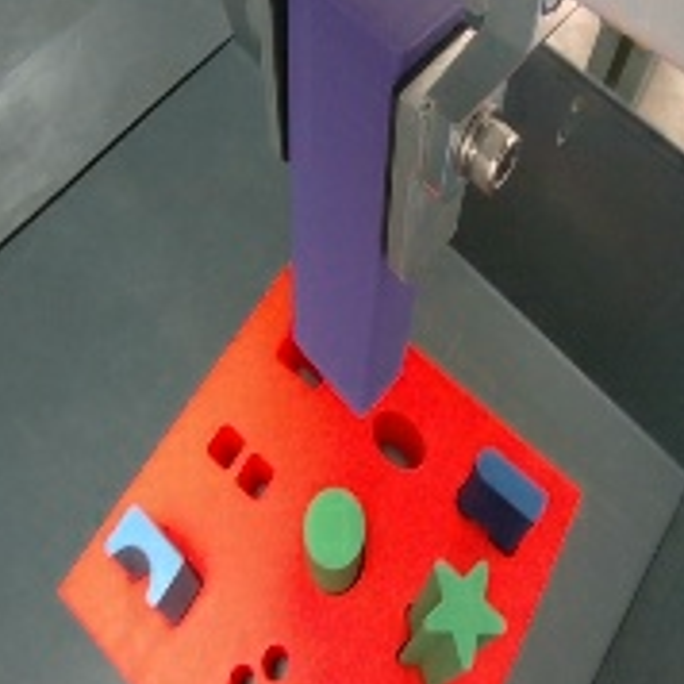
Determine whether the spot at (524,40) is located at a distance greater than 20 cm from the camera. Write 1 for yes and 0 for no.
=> 0
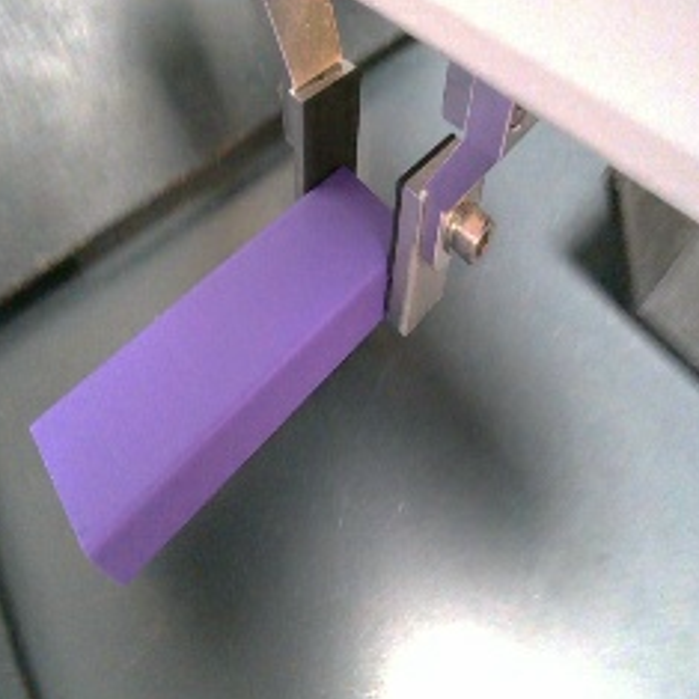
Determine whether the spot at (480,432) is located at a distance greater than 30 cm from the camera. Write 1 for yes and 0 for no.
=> 0
